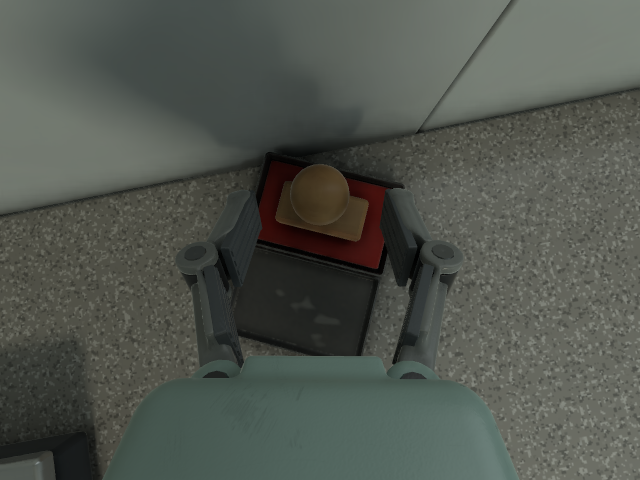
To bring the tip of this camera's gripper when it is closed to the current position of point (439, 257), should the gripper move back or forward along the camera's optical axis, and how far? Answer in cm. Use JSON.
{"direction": "back", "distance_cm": 4.0}

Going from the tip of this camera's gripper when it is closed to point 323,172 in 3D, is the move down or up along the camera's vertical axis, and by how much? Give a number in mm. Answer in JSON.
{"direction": "up", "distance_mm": 23}

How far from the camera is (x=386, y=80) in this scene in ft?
0.479

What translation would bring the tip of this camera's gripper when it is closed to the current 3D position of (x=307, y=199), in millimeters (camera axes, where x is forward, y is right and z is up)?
(-6, -6, 10)

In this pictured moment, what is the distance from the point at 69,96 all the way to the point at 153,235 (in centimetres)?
12.5

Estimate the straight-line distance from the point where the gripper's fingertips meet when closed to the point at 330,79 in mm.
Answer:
72

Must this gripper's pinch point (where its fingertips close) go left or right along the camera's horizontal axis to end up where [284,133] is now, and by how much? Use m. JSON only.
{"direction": "left", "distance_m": 0.024}

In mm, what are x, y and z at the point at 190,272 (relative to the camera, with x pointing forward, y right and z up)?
(96, -47, -12)

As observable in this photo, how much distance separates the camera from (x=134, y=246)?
0.724ft

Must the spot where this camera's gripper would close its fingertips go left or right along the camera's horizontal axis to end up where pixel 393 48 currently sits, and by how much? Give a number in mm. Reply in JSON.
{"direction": "right", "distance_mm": 34}

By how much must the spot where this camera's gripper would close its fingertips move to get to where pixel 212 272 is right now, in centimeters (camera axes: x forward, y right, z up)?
(-4.2, -3.8, -2.1)

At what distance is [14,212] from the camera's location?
230 mm

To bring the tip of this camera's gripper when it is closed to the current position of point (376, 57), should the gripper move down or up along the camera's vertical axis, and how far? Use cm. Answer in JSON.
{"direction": "up", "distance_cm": 7.6}

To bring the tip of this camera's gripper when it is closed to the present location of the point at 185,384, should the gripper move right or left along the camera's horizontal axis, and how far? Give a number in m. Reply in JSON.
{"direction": "left", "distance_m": 0.027}

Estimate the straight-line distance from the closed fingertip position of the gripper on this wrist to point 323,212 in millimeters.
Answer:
6

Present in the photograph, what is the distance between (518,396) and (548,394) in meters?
0.023

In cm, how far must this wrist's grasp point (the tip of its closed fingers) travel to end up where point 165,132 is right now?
10.5

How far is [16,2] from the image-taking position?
0.077 meters

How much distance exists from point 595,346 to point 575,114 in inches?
7.24

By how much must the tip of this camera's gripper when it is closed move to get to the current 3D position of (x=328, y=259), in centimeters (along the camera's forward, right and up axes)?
(7.5, 0.7, -2.5)
